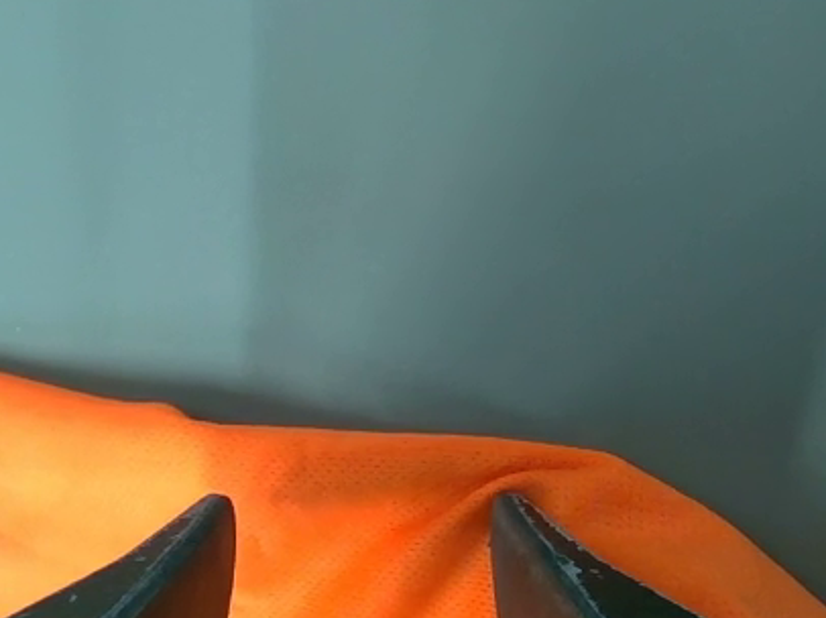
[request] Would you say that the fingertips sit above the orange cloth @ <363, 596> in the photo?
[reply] yes
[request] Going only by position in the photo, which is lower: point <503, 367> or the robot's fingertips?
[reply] the robot's fingertips
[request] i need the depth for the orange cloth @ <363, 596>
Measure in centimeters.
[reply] 15.7
